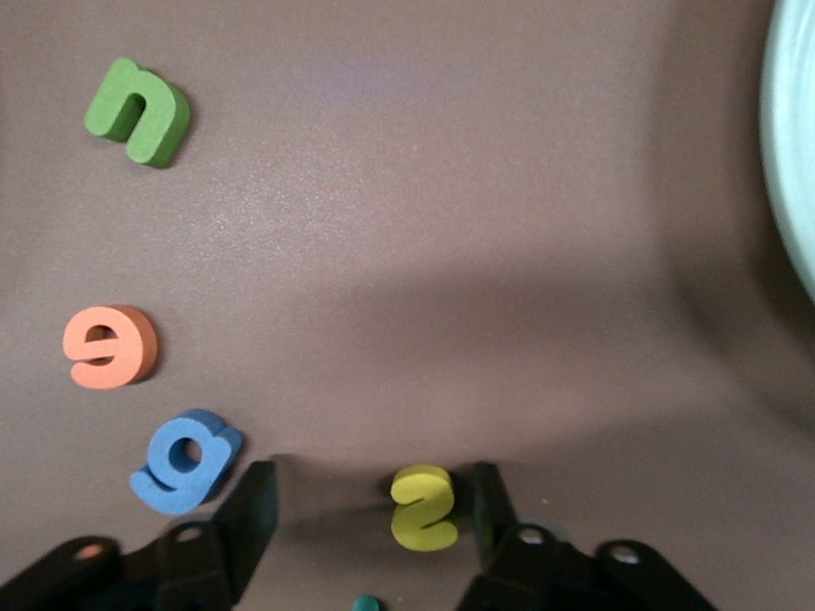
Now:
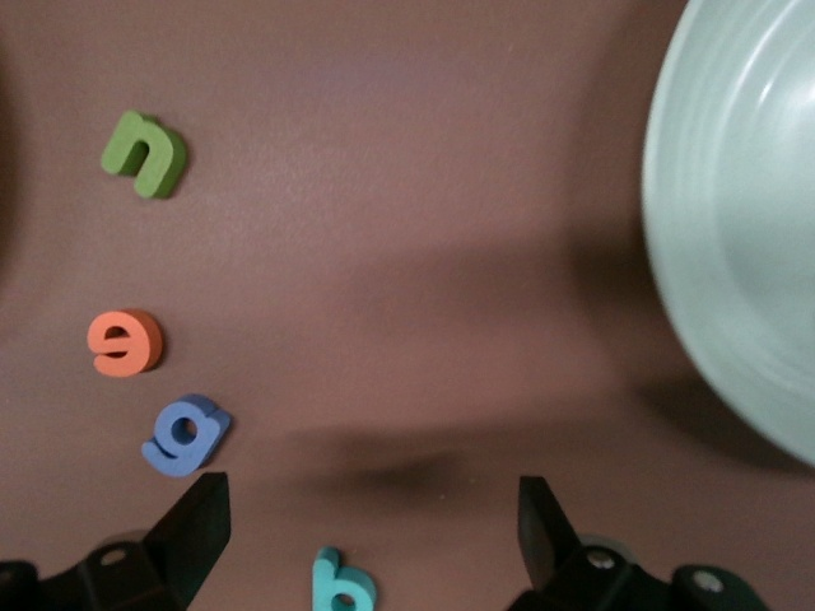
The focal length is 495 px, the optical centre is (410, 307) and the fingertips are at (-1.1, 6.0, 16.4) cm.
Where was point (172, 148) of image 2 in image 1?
[174, 103]
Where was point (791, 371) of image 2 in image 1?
out of view
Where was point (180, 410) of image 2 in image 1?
[180, 429]
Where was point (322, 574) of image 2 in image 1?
out of view
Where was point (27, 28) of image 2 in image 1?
out of view
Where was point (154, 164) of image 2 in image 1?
[152, 123]
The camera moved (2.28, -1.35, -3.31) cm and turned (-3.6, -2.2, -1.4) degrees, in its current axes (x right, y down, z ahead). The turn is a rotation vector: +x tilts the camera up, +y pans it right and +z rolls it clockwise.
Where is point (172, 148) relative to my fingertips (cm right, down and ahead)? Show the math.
Match in image 1: (174, 103)
Lens distortion: small
Corrected for the turn = (174, 103) rotated by (3.6, 2.2, 1.4) degrees = (196, 64)
Disparity in y = 64 − 148 = -84 px
Pixels from centre = 64 − 307 = -243 px
Depth = (focal length × move down − pixels from centre × move ahead) ÷ disparity = (495 × (-1.35) − (-243) × (-3.31)) ÷ (-84) = (-668.25 − 804.33) ÷ (-84) = -1472.58 ÷ (-84) = 17.5 cm
Right of the camera = (x − centre x) × depth ÷ focal length = (172 − 410) × 17.5 ÷ 495 = -8.4 cm
Down from the camera = (y − centre y) × depth ÷ focal length = (148 − 307) × 17.5 ÷ 495 = -5.6 cm
Offset = (right, down, depth) − fingertips = (-8.4, -5.6, 17.5) − (-1.1, 6.0, 16.4) = (-7.3, -11.6, 1.1) cm
If I closed now, would that point be between the fingertips? no
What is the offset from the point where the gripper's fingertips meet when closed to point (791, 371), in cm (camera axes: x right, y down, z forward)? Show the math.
Match in image 1: out of view, so can't triangulate
Depth ≈ 15.8 cm
Right of the camera ≈ 12.3 cm
Down from the camera ≈ 2.1 cm
Offset = (right, down, depth) − fingertips = (12.3, 2.1, 15.8) − (-1.1, 6.0, 16.4) = (13.4, -3.9, -0.6) cm
If I closed now, would that point be between the fingertips? no
